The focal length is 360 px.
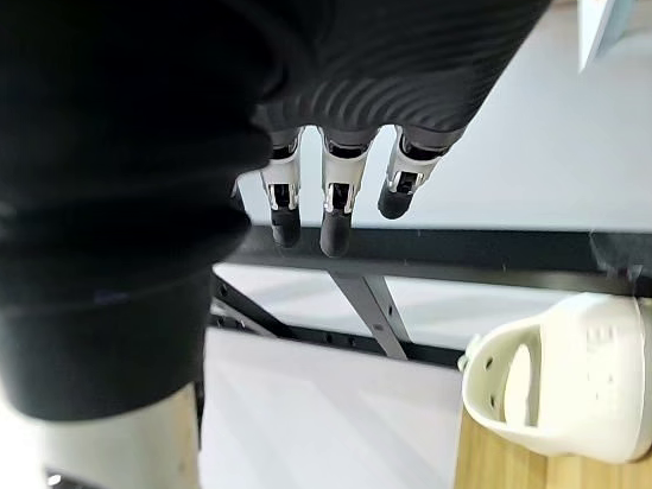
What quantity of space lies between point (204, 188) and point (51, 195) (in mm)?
19

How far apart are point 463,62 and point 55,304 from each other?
0.078 meters

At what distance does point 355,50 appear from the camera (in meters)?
0.062

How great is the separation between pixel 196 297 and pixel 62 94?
0.034 m

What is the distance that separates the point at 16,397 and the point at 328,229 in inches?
5.25

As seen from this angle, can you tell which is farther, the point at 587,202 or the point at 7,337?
the point at 587,202

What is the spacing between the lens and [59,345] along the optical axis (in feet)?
0.156

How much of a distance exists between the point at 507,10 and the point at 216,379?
0.617 meters

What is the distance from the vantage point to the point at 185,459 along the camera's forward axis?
6.6cm

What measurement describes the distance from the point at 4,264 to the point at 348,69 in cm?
6.1

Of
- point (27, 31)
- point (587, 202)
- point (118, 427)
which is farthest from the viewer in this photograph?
point (587, 202)

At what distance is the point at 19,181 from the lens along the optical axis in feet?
0.133

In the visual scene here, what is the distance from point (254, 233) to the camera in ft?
0.890

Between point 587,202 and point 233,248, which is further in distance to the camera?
point 587,202

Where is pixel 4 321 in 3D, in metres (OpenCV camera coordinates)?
(-0.043, 0.010, 0.045)

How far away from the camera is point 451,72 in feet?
0.236

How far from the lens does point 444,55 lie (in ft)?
0.219

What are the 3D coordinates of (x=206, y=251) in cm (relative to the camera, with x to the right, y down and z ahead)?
(-1.9, 0.1, 5.7)

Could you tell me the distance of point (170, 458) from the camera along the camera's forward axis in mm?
62

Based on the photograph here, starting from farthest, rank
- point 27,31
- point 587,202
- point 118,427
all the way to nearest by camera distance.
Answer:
point 587,202 > point 118,427 > point 27,31

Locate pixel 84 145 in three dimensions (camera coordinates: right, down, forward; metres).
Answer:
(-0.028, -0.012, 0.041)

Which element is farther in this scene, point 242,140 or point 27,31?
point 242,140

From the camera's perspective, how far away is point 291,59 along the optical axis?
0.191 ft
